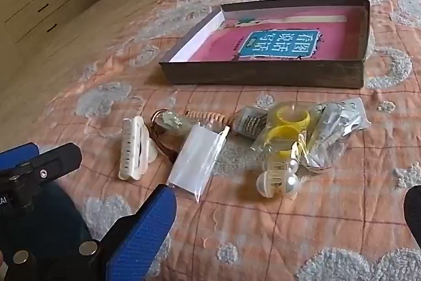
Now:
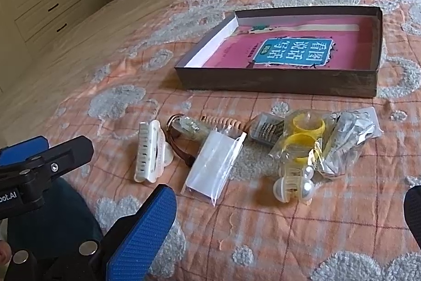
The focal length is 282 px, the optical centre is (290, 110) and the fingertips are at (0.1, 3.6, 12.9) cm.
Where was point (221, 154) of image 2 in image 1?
[204, 149]
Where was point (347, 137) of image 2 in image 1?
[332, 129]
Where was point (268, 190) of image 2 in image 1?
[251, 185]
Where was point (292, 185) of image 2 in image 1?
[277, 179]
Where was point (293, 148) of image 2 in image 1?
[276, 141]
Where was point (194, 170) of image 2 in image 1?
[176, 165]
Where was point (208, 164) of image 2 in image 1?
[191, 160]
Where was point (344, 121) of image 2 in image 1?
[330, 113]
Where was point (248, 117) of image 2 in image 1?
[232, 111]
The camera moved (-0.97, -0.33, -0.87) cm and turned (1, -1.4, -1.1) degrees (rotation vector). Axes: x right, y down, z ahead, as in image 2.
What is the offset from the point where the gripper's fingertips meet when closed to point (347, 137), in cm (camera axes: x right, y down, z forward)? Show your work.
In image 1: (332, 129)
Lens distortion: small
Corrected for the turn = (332, 129) rotated by (-1, 1.4, 1.1) degrees = (339, 135)
Disparity in x = 339 - 347 = -8 px, too small to triangulate
Depth by eye: about 27.6 cm
Right of the camera: about 5.7 cm
Down from the camera: about 2.8 cm
Offset = (right, down, depth) - fingertips = (5.7, 2.8, 27.6) - (0.1, 3.6, 12.9) = (5.6, -0.8, 14.7) cm
If I closed now, would that point be between the fingertips? no
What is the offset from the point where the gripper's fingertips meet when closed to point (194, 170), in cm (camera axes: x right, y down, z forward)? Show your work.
In image 1: (176, 165)
Lens distortion: too large to triangulate
Depth by eye: about 28.3 cm
Right of the camera: about -10.3 cm
Down from the camera: about 6.4 cm
Offset = (right, down, depth) - fingertips = (-10.3, 6.4, 28.3) - (0.1, 3.6, 12.9) = (-10.4, 2.8, 15.4) cm
If I closed now, would that point be between the fingertips? no
